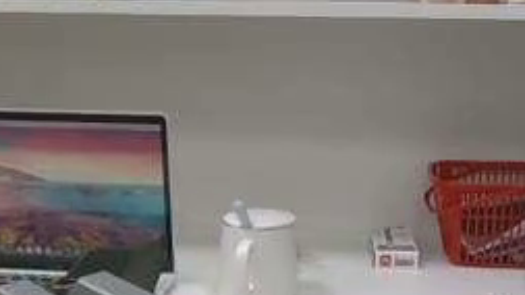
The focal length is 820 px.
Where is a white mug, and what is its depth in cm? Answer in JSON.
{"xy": [258, 256], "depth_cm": 89.7}
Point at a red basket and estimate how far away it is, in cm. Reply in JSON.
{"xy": [488, 204], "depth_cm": 105.5}
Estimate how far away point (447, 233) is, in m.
1.082
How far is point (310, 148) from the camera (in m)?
1.250
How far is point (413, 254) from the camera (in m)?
1.066
